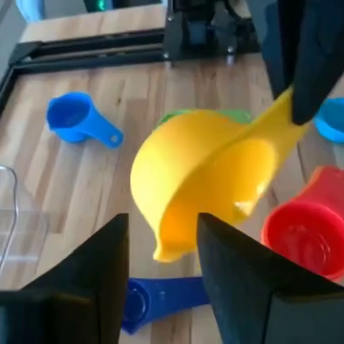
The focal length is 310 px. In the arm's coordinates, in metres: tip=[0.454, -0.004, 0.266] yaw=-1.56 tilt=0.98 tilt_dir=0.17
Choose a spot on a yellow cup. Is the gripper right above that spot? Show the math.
Yellow cup: at (214, 181)
Where the gripper would land: (206, 337)
Error right in the image: about 0.020 m
Error up in the image: about 0.042 m
Image right, in the arm's axes = (cos(yaw), sin(yaw)) = (cos(-1.56), sin(-1.56)) = (0.011, -1.000)
Image up, in the arm's axes = (-sin(yaw), cos(yaw)) = (1.000, 0.011)
Move = error right * image right + error up * image up = 0.020 * (0.011, -1.000) + 0.042 * (1.000, 0.011) = (0.042, -0.020) m
Target = tip + move = (0.454, -0.004) + (0.042, -0.020) = (0.496, -0.024) m
Length of the move = sqrt(0.042^2 + (-0.020)^2) = 0.047 m
Lined up (within 0.02 m)? 0.047 >= 0.02, so no
